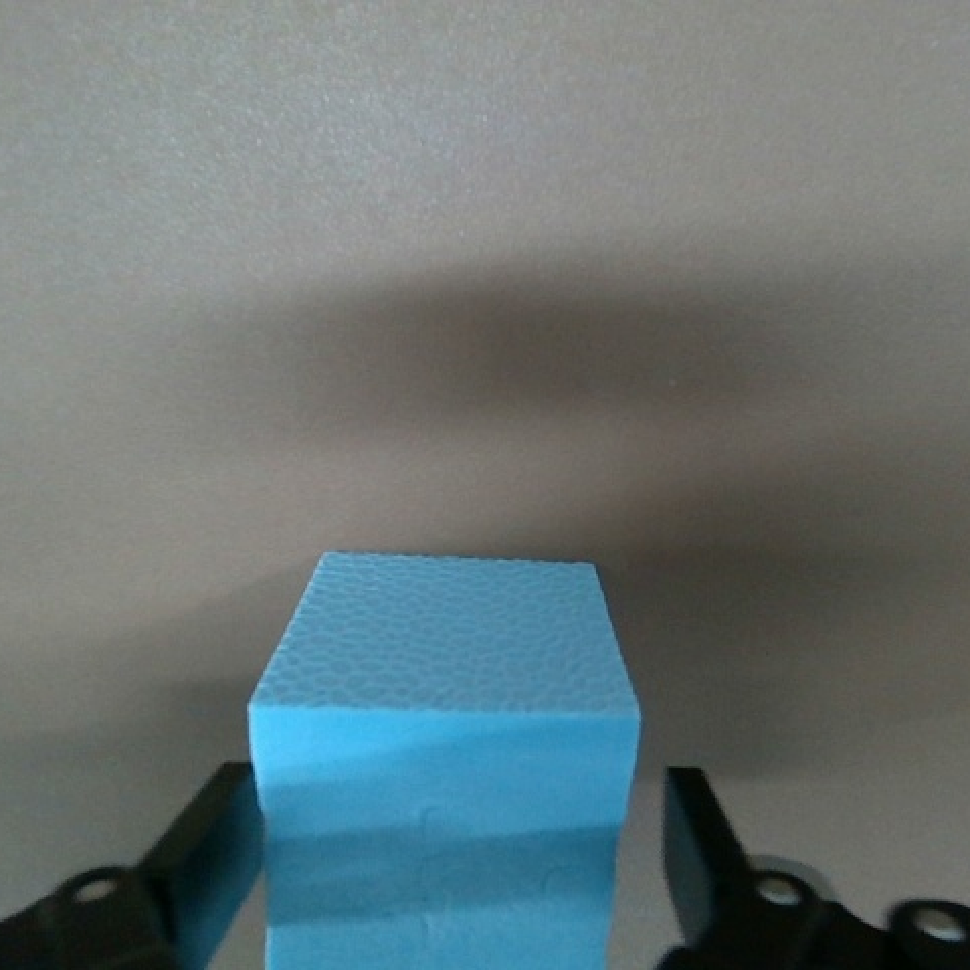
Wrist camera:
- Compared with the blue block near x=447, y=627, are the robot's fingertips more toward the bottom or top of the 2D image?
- bottom
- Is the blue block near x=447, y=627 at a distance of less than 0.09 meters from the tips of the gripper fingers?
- yes
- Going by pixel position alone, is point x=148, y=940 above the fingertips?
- no
